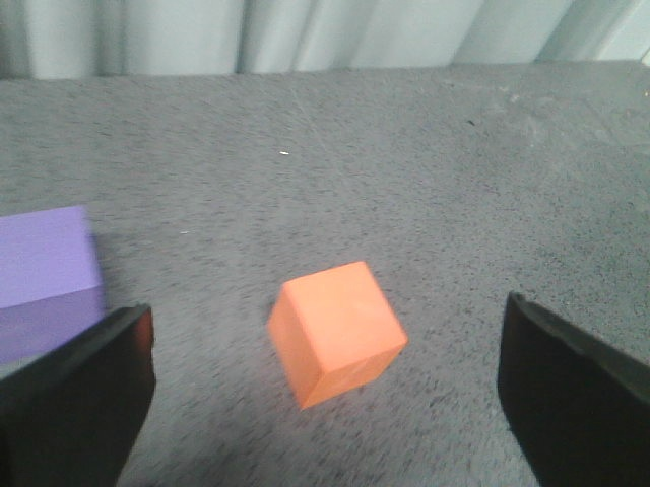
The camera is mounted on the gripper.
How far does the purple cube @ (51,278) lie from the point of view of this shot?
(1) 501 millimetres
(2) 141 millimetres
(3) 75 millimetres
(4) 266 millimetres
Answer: (4)
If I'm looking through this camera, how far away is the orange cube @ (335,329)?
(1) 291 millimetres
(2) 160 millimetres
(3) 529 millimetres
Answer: (1)
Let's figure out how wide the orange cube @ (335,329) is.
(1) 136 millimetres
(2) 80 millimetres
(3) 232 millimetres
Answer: (2)
